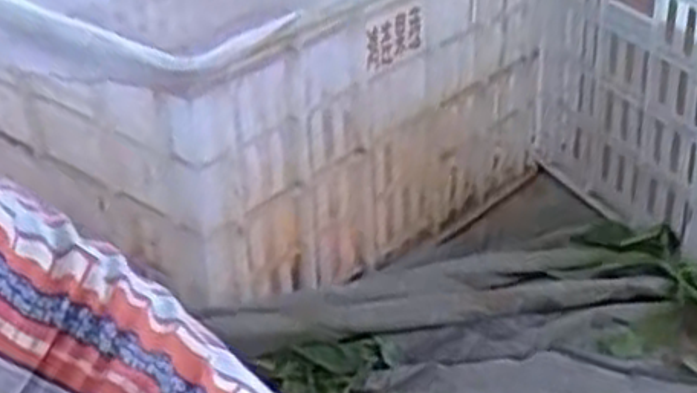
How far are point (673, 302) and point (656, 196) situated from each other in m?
0.128

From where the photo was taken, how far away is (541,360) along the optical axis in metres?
0.930

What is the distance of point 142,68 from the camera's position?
798 millimetres

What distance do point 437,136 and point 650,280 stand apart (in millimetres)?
252

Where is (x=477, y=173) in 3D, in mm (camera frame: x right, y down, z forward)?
(143, -25, 1170)

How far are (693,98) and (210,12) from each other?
1.748 feet

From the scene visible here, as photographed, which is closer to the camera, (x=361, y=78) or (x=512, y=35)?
(x=361, y=78)

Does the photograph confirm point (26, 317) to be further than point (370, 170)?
No

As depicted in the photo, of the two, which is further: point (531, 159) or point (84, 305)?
point (531, 159)

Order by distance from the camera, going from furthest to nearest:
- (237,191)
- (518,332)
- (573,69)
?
(573,69), (518,332), (237,191)

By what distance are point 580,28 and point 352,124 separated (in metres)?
0.306

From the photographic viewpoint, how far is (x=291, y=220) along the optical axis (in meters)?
0.933

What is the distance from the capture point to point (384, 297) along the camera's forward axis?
91.6cm

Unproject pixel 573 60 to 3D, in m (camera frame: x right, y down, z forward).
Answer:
(0.244, -0.147, 1.140)

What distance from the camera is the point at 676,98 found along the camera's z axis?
0.988 metres

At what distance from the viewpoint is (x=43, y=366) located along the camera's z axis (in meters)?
0.254

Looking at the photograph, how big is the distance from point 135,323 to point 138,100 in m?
0.580

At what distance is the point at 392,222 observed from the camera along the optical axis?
1.062m

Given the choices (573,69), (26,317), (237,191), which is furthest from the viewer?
(573,69)

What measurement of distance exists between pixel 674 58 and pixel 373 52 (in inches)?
11.10

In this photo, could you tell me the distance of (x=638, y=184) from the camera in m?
1.073

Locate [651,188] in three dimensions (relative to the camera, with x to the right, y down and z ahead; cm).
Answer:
(30.2, -0.8, 104.2)

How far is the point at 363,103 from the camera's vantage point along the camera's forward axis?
97.0 cm
